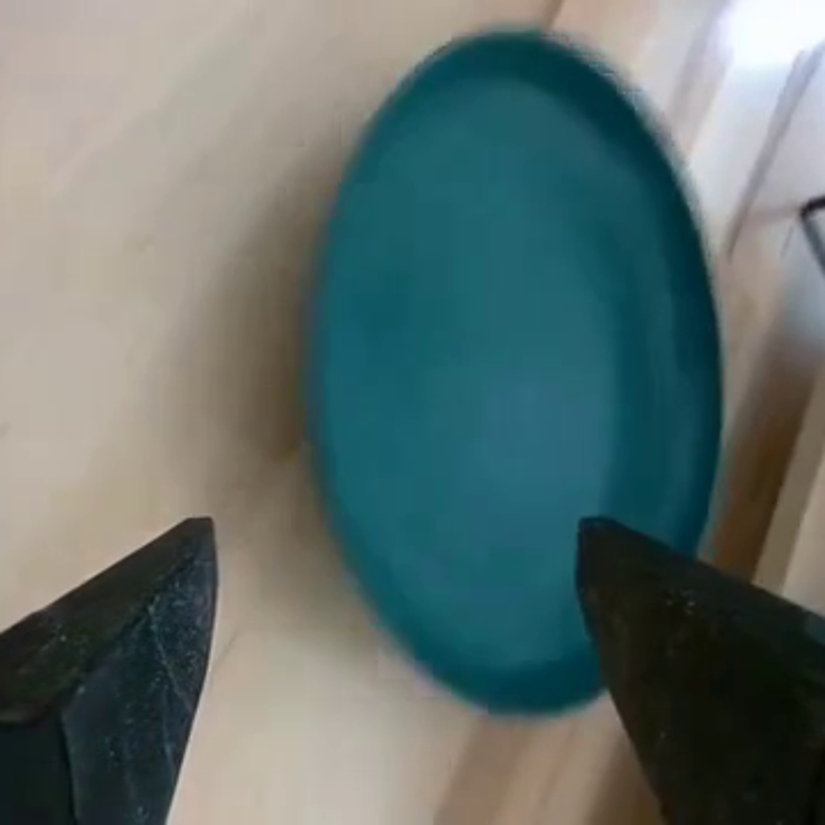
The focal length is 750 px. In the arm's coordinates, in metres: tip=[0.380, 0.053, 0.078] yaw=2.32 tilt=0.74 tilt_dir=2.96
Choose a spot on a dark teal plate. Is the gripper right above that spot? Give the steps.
Dark teal plate: at (516, 393)
Spot straight below the gripper: (164, 509)
Gap right in the image ≈ 0.118 m
Gap up in the image ≈ 0.034 m
Image right, in the arm's axes = (cos(yaw), sin(yaw)) = (cos(2.32), sin(2.32)) = (-0.681, 0.732)
Image up, in the arm's axes = (-sin(yaw), cos(yaw)) = (-0.732, -0.681)
Move = gap right × image right + gap up × image up = 0.118 × (-0.681, 0.732) + 0.034 × (-0.732, -0.681) = (-0.105, 0.063) m
New position = tip + move = (0.380, 0.053) + (-0.105, 0.063) = (0.275, 0.116) m
Length of the move = √((-0.105)² + 0.063²) = 0.122 m
Lined up (within 0.02 m)? 0.122 ≥ 0.02, so no
